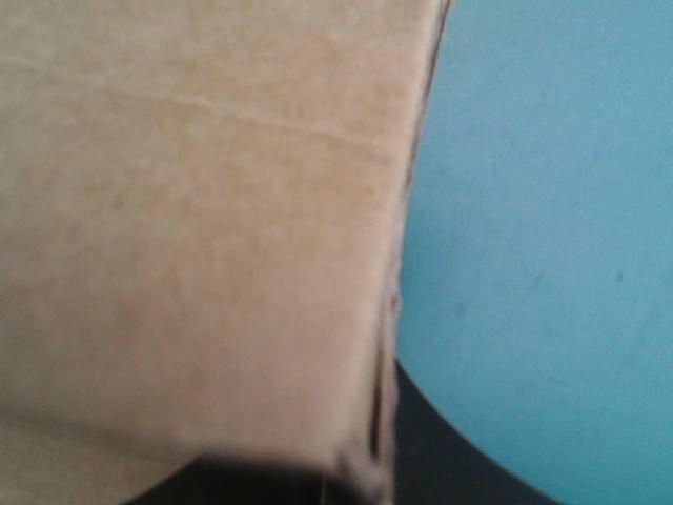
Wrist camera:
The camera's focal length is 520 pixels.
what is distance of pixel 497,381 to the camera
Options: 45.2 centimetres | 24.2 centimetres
24.2 centimetres
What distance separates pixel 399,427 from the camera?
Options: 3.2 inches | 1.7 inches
3.2 inches
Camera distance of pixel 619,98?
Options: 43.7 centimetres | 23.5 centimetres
23.5 centimetres
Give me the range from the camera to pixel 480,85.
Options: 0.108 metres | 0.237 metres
0.237 metres
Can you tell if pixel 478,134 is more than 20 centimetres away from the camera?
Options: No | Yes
Yes
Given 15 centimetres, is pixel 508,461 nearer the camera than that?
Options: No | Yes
No
